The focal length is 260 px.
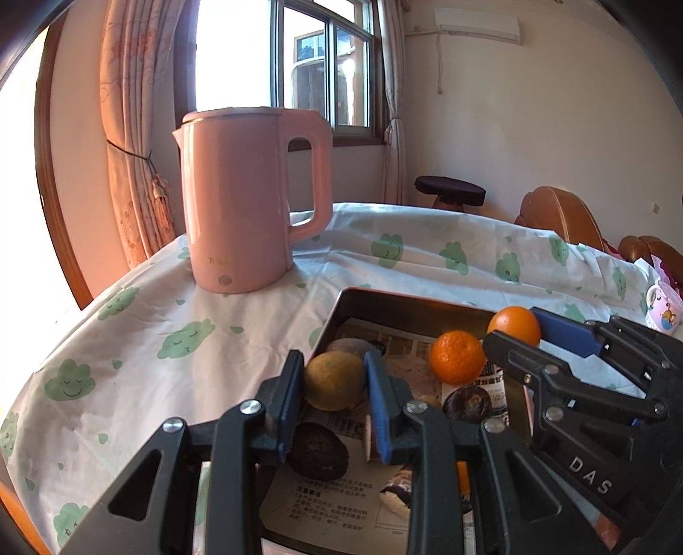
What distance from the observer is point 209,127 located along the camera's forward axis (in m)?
0.203

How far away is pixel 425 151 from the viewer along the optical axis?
210.3 centimetres

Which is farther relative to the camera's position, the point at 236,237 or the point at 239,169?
the point at 236,237

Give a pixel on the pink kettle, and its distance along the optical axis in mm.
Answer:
(252, 201), 265 mm

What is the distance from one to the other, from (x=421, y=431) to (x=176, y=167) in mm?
1046

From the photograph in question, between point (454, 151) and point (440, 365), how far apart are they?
2473 millimetres

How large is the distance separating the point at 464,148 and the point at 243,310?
2.479m

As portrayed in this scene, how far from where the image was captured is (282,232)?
31.2cm

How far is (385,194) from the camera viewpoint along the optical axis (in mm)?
2230

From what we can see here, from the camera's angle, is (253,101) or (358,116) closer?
(253,101)

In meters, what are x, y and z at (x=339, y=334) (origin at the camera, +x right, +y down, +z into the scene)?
(0.005, 0.039, 0.233)

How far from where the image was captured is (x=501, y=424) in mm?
62

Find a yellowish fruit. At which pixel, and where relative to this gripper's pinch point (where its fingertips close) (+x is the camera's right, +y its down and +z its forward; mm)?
(333, 380), offset (0, 1, -30)

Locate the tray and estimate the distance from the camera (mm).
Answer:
(410, 305), 219 mm

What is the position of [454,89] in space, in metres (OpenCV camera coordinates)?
(1.098, -1.847, 1.644)

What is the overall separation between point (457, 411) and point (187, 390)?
208 millimetres

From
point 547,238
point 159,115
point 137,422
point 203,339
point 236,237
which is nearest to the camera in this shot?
point 137,422

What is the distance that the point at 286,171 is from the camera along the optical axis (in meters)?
0.285

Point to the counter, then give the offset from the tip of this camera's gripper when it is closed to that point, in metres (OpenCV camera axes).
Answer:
(171, 333), offset (-0.174, 0.010, 0.108)

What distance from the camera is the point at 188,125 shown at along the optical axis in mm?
201

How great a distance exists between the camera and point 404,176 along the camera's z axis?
2140mm
